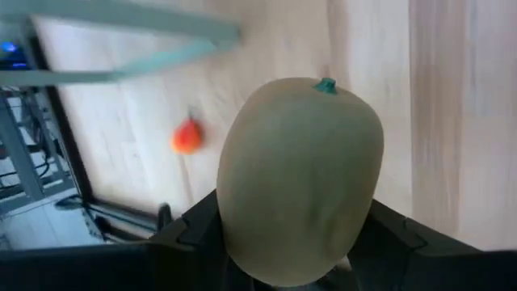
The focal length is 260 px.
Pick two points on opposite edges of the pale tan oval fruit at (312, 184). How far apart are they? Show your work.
True size ≈ 4.5 cm
Endpoints: (220, 160), (371, 201)
Size in pixels = √((371 - 220)² + (201 - 160)²) = 156 px
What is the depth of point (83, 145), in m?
0.505
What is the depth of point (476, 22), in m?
0.136
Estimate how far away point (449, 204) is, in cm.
17.0
